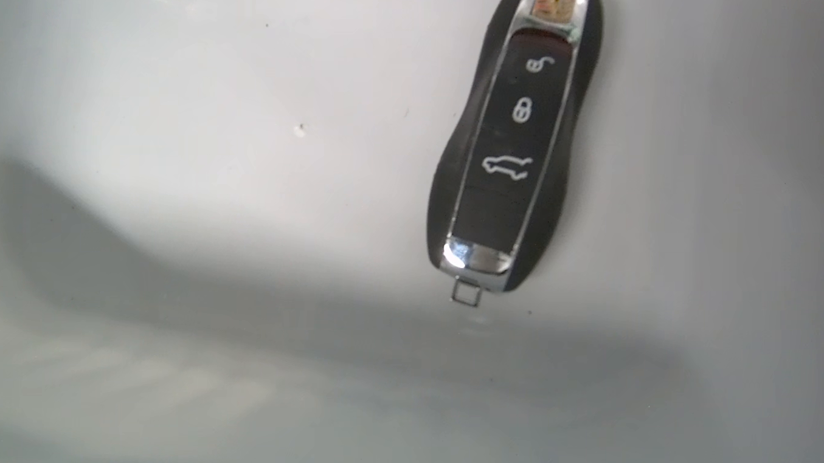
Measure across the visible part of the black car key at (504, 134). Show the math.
True span: about 2.8 cm
Endpoints: (459, 120), (570, 154)
Span in pixels = sqrt((570 - 459)^2 + (154 - 120)^2) = 116 px
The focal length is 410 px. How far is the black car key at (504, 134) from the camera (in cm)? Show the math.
Depth = focal length * true span / span in pixels = 410 * 2.8 / 116 = 9.9 cm
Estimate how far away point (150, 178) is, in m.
0.136
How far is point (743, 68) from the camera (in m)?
0.110
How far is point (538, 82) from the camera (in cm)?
10.1
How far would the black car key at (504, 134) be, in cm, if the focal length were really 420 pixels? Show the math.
Depth = focal length * true span / span in pixels = 420 * 2.8 / 116 = 10.1 cm
